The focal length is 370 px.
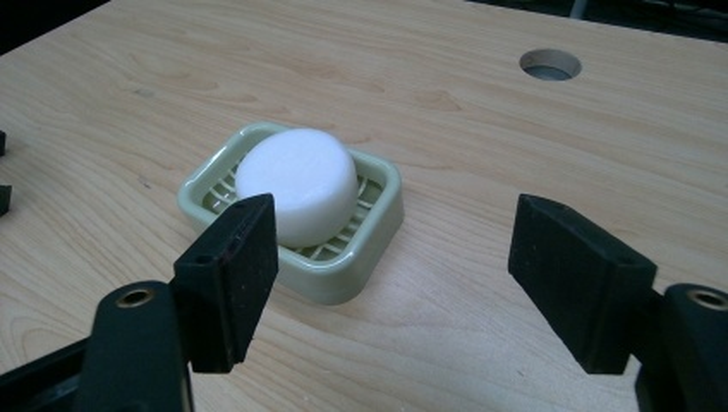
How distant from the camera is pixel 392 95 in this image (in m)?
0.312

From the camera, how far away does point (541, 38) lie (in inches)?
13.50

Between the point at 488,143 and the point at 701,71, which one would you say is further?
the point at 701,71

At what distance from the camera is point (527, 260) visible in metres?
0.093

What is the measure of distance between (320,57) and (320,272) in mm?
251

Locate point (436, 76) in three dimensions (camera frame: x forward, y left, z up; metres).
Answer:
(0.323, -0.064, 0.112)

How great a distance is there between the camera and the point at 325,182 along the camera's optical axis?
19.1 cm

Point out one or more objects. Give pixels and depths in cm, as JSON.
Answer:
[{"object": "pale green slotted soap dish", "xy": [378, 236], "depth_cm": 20.3}, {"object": "round white soap bar", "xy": [297, 184], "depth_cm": 19.1}]

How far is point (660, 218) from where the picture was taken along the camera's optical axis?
0.216 m

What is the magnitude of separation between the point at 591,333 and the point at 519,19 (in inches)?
14.90

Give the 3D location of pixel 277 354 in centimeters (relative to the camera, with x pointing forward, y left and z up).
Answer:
(19.0, 4.4, -7.6)

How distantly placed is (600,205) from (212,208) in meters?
0.237

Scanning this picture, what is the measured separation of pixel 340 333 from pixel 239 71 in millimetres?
279

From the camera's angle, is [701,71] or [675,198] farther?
[701,71]

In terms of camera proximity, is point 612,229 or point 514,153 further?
point 514,153

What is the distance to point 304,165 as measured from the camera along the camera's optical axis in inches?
7.79

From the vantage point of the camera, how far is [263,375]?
18.4cm

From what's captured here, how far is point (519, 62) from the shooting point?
32.4 cm
